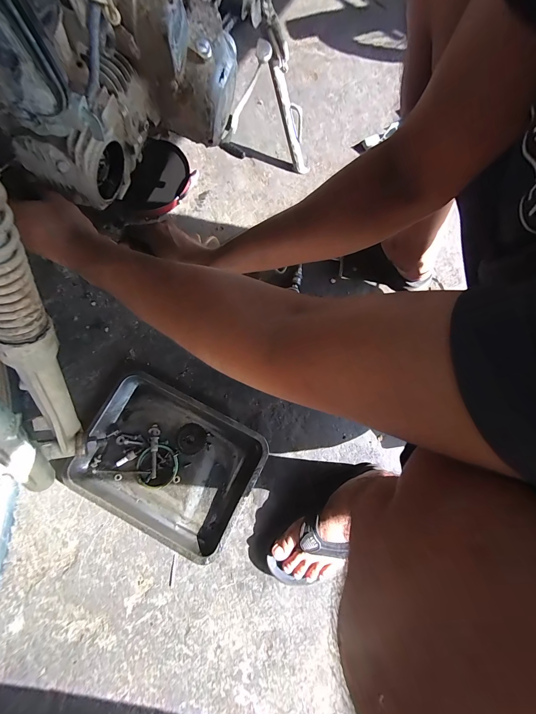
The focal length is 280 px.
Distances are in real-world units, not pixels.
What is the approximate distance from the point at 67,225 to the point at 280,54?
1.990 ft

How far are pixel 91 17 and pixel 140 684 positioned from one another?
0.93 m

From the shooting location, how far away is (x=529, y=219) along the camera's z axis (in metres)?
0.19

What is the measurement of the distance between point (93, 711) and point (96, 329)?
70.0cm

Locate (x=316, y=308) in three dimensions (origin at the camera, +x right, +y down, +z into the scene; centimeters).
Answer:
(3.2, -3.3, 18.8)

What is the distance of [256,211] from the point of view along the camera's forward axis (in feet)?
2.39

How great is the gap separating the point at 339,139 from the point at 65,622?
127.3 cm

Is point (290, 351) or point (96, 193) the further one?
point (96, 193)

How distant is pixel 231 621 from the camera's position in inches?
19.95

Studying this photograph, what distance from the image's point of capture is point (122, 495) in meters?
0.56

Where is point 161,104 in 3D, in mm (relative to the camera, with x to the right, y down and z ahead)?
(-157, -372, 412)

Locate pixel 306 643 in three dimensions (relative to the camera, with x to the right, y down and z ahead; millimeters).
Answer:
(69, 512, 498)

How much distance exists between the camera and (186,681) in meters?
0.48

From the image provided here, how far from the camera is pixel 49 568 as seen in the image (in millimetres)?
527

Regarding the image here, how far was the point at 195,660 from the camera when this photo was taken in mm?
492

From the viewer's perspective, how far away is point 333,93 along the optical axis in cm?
83.1

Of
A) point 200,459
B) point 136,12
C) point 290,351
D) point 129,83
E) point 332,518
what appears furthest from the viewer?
point 200,459

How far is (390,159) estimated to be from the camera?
290 mm

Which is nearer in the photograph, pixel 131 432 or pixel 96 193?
pixel 96 193

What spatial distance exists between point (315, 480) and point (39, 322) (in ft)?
1.76

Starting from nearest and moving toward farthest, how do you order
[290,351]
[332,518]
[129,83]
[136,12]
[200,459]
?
[290,351]
[136,12]
[129,83]
[332,518]
[200,459]

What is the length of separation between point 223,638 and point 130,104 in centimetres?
85.4
